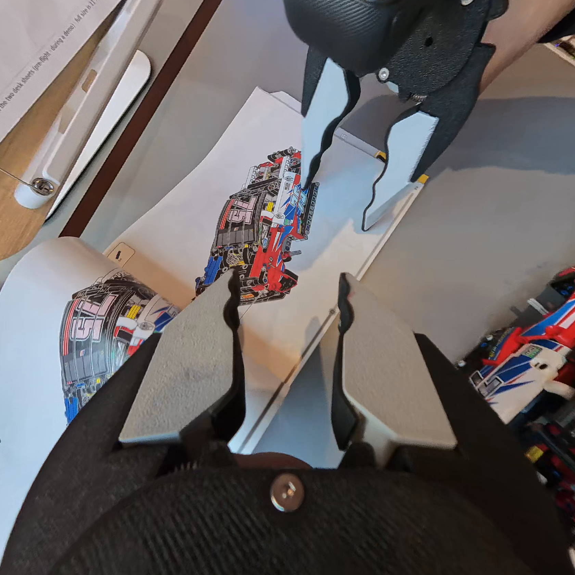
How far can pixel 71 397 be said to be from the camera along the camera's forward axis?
178 millimetres

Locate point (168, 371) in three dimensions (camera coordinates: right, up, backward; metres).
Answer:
(-0.034, -0.024, -0.077)

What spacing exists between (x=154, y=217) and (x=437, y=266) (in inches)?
10.11

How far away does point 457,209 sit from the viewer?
255mm

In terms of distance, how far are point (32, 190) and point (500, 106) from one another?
404 mm

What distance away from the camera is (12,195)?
200 millimetres

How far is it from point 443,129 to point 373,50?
9.5cm

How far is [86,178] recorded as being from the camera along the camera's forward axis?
288 mm

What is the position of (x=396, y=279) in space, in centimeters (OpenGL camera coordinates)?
(9.7, 0.7, -24.5)

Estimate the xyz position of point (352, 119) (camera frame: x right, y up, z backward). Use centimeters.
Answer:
(6.5, 16.7, -28.3)

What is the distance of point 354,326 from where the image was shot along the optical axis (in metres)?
0.094

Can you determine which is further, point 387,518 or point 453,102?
point 453,102

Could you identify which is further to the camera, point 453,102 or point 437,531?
point 453,102

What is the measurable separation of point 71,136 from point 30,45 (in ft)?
0.185

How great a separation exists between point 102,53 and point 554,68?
1.341 ft

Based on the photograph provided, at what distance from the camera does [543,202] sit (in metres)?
0.251

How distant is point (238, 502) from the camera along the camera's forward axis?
4.7 cm

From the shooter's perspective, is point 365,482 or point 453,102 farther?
point 453,102

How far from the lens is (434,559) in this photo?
0.132 feet

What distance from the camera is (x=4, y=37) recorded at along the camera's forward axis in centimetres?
18.5

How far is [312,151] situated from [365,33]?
0.138 metres
